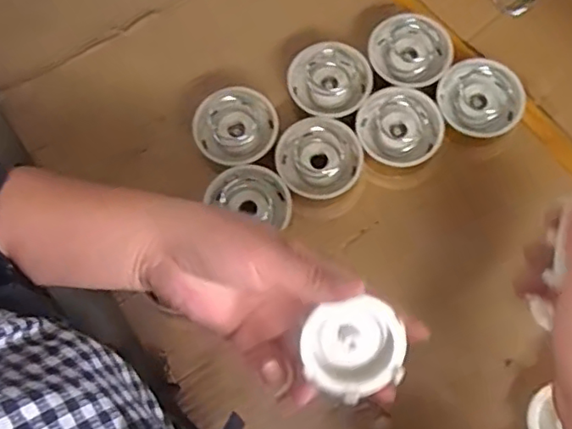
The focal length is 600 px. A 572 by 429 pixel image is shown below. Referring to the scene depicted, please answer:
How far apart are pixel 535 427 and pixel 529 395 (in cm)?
2.4

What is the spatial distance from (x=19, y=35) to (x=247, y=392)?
401mm

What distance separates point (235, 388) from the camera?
447 mm

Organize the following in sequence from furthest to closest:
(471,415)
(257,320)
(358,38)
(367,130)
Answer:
1. (358,38)
2. (367,130)
3. (471,415)
4. (257,320)

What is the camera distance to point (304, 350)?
13.15 inches

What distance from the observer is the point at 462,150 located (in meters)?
0.492

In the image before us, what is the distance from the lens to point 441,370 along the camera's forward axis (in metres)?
0.448

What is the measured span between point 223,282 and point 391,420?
192 millimetres

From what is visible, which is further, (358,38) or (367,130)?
(358,38)

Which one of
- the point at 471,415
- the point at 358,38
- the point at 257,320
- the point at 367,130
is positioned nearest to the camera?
the point at 257,320

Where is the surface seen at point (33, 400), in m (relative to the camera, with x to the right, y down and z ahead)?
(-0.106, 0.078, 0.247)

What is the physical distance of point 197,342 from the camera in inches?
18.04

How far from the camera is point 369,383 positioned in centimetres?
33.9

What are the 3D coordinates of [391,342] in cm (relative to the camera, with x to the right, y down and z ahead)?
(6.0, 7.3, 33.8)

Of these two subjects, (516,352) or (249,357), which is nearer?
(249,357)

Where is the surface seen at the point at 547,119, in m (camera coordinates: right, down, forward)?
(0.215, -0.078, 0.494)

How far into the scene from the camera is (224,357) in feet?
1.490

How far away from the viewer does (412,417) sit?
0.440m

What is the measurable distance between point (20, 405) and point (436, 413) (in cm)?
30.3

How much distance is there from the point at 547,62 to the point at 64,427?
1.527ft

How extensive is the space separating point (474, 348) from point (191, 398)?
21.5 centimetres

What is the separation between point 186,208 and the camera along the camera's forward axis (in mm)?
350

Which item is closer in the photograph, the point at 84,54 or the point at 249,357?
the point at 249,357
